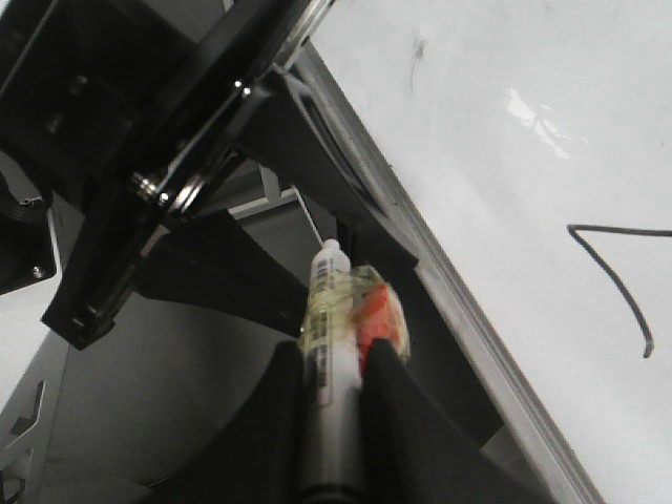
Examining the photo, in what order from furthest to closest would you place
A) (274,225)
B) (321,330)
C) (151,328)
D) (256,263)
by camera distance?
(274,225), (151,328), (256,263), (321,330)

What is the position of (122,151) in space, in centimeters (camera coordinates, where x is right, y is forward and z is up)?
(-6.1, 14.6, 2.5)

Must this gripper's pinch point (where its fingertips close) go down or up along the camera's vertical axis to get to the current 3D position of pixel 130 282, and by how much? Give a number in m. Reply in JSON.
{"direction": "up", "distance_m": 0.019}

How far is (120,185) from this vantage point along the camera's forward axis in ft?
0.493

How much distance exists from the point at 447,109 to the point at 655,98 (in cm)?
10.1

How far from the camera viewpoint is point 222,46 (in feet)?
0.468

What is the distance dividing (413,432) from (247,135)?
0.321 ft

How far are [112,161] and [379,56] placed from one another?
0.222m

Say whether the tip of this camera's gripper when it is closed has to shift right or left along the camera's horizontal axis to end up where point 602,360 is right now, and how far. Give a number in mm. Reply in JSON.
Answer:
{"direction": "right", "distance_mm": 108}

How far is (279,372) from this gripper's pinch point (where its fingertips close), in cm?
2.5

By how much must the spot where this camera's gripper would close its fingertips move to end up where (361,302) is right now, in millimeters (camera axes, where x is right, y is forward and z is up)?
(6, 35, 14)

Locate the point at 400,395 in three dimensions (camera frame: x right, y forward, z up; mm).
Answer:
(10, 89, -27)

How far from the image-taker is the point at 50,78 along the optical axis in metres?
0.143

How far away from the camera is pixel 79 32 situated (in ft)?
0.456

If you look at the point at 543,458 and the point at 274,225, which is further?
the point at 274,225

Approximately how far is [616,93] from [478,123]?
6.6cm

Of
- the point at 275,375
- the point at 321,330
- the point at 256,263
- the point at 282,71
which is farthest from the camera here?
the point at 256,263

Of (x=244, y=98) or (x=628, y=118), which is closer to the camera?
(x=244, y=98)

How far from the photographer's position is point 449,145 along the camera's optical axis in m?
0.280

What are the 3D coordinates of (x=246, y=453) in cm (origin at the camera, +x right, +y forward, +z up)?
(-1.3, 7.2, -2.9)

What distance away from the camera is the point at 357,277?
16.5cm

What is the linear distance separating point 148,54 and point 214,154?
0.105 feet

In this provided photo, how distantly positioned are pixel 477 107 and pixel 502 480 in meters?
0.233

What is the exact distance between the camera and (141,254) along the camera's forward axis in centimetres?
15.9

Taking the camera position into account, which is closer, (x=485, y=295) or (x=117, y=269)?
(x=117, y=269)

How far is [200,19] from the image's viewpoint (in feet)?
0.481

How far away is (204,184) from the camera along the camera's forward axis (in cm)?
16.3
